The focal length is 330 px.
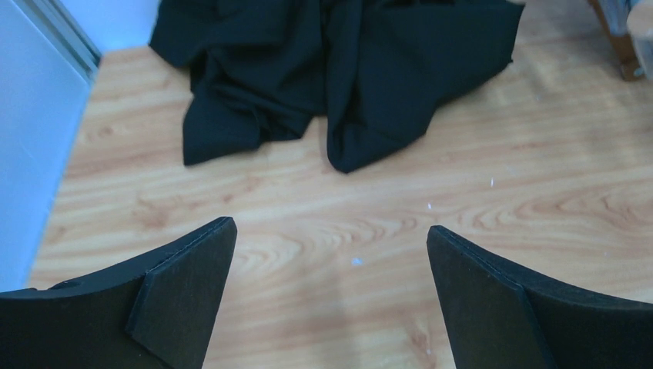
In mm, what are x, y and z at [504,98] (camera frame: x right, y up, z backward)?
(187, 97, -357)

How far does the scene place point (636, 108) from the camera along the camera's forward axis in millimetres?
336

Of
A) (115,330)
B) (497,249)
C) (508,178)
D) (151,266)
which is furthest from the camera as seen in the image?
(508,178)

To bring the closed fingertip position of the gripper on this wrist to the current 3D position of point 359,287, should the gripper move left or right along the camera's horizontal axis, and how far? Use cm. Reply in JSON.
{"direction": "right", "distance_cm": 2.2}

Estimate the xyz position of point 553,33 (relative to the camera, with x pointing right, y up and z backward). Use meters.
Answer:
(0.272, 0.191, -0.405)

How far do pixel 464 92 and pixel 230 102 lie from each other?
22.7 cm

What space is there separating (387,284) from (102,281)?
22.0 cm

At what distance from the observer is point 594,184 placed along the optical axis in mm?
296

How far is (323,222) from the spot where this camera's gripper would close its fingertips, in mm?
149

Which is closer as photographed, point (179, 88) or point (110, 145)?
point (110, 145)

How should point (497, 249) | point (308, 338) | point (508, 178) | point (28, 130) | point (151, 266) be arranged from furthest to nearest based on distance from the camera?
1. point (28, 130)
2. point (508, 178)
3. point (497, 249)
4. point (308, 338)
5. point (151, 266)

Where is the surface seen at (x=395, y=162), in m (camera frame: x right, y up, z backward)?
(0.061, 0.025, -0.325)

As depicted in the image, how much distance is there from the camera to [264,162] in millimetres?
337

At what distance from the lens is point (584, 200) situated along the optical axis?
0.949 ft

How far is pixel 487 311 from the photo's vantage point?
0.092 meters

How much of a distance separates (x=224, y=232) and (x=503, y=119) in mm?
315

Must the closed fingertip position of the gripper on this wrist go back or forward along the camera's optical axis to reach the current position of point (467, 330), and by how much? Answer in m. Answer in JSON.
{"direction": "back", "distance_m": 0.044}

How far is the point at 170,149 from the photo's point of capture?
1.164 ft

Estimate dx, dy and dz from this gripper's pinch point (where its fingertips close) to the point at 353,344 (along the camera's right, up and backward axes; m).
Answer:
(0.017, -0.097, -0.095)

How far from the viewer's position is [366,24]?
0.328 metres

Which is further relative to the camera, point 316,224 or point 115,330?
point 316,224

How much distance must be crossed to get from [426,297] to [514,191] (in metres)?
0.130

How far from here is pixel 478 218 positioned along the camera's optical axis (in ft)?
0.946

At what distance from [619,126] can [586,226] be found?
128 mm

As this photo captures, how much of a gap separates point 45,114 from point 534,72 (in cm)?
56.8

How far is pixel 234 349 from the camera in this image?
0.816 ft

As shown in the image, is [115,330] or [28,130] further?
[28,130]
